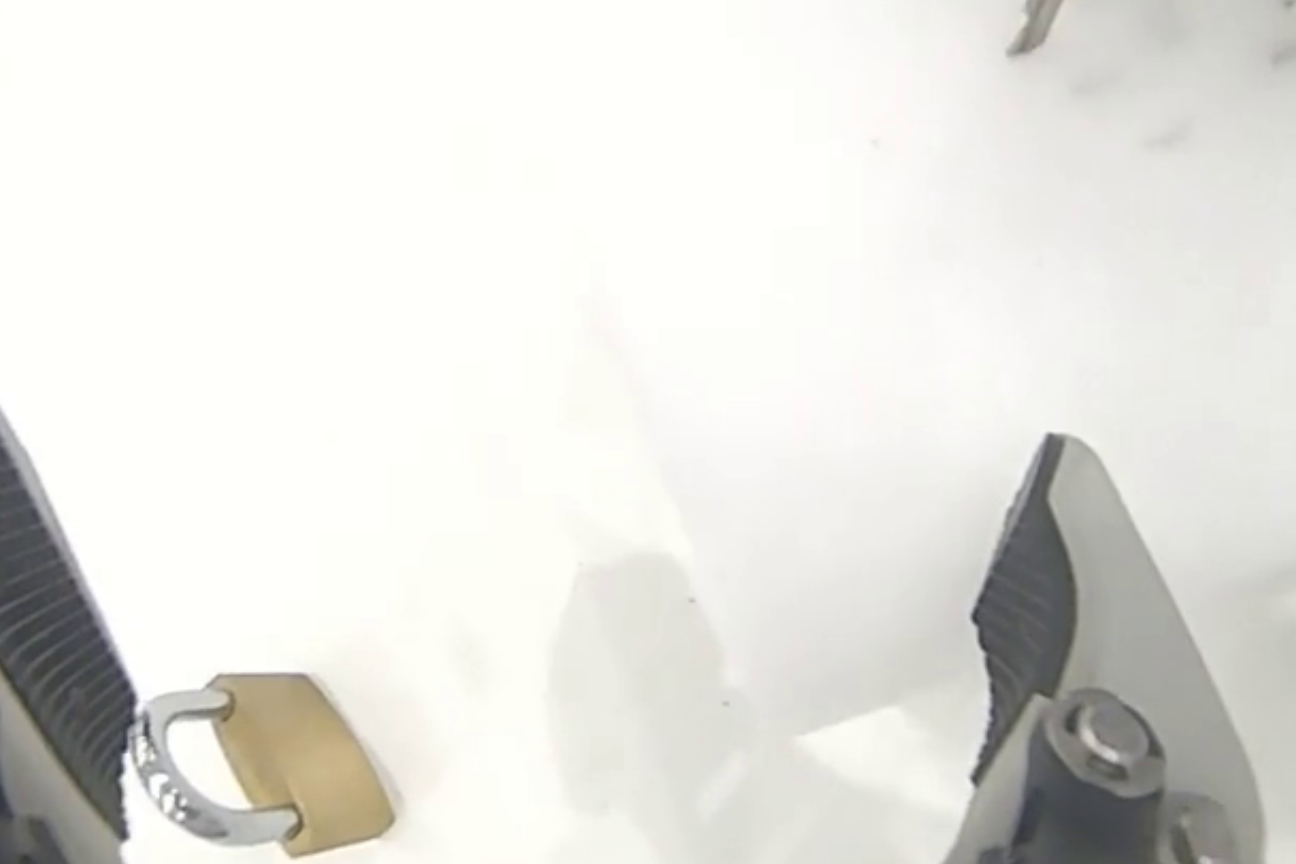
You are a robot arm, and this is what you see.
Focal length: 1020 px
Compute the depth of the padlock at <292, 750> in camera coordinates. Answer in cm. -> Around 22.7 cm.
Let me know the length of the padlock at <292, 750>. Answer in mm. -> Around 43 mm.
